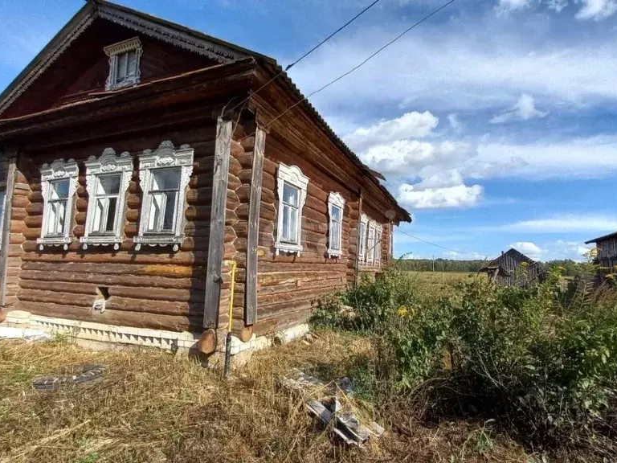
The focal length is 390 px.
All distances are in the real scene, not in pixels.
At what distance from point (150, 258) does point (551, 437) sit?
5.58 meters

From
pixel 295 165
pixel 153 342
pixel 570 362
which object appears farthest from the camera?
pixel 295 165

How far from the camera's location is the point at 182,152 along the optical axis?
6.08m

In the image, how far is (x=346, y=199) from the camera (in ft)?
34.7

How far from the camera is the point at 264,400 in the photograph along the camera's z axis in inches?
167

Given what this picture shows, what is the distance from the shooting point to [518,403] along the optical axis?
348 centimetres

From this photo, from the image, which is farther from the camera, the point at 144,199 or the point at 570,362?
the point at 144,199

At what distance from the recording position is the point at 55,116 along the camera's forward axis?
6942mm

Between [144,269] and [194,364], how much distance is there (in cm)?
180

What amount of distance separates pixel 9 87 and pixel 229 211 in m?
5.86

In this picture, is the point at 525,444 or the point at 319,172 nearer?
the point at 525,444

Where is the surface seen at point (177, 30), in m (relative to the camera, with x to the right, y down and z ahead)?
(-2.00, -3.09, 6.07)

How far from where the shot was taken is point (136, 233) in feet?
20.9

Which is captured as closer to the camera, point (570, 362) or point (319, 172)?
point (570, 362)

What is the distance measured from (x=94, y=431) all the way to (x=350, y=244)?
25.9ft

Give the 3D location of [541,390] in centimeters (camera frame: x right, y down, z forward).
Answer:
(203, 139, 326)

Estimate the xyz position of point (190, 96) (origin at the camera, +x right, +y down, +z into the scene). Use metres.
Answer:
(-1.73, -2.00, 5.81)

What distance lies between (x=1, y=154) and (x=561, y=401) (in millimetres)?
11597

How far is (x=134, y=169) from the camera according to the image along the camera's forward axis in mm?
6617

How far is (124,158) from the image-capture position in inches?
262

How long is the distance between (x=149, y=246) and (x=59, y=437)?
9.97ft

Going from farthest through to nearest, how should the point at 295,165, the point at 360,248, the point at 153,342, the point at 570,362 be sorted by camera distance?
the point at 360,248, the point at 295,165, the point at 153,342, the point at 570,362

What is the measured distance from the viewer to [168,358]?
5.51 meters
